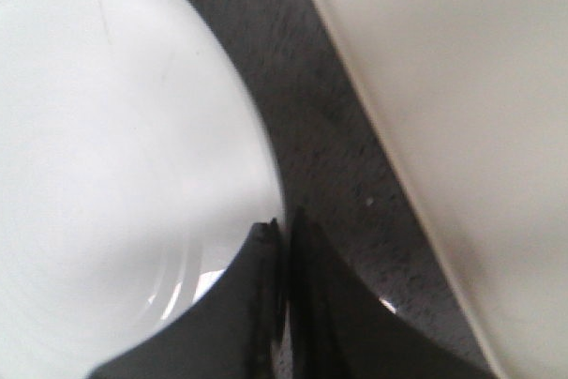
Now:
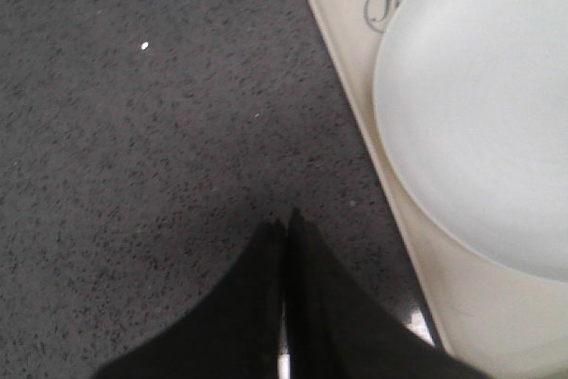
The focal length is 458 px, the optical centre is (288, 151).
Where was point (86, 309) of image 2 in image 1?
hidden
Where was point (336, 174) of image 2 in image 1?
[342, 165]
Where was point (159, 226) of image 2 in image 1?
hidden
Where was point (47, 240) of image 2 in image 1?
hidden
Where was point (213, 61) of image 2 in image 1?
hidden
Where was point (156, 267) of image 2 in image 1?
hidden
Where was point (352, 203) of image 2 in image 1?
[367, 197]
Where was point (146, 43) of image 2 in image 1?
hidden
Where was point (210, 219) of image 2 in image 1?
hidden
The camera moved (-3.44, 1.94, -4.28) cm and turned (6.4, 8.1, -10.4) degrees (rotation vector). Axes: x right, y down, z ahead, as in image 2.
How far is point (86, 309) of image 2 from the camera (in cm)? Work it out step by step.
In image 1: hidden, so can't triangulate
Estimated depth ≈ 24.7 cm
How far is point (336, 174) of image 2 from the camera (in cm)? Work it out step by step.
In image 1: (342, 165)
Lens distortion: small
Without the rotation = (342, 165) rotated by (-6.4, -8.1, 10.4) degrees = (269, 220)
Disparity in x = 269 − 336 = -67 px
Pixels from centre = 269 − 288 = -19 px
Depth = (focal length × move right − pixels from centre × move ahead) ÷ disparity = (458 × (-3.44) − (-19) × (-4.28)) ÷ (-67) = (-1575.52 − 81.32) ÷ (-67) = -1656.84 ÷ (-67) = 24.7 cm
